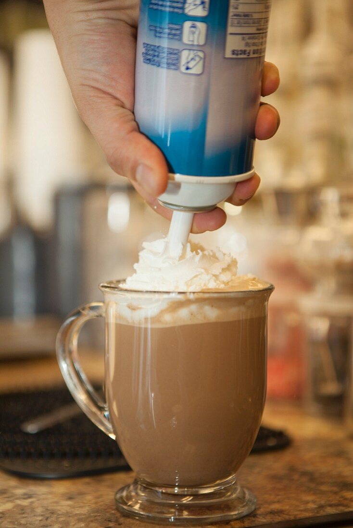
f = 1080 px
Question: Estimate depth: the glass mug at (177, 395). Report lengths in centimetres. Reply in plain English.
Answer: Approximately 56.3 centimetres.

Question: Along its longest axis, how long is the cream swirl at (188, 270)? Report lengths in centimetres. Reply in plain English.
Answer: My estimate is 7.2 centimetres.

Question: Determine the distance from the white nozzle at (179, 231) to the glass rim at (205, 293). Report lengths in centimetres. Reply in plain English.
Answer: I get 3.9 centimetres.

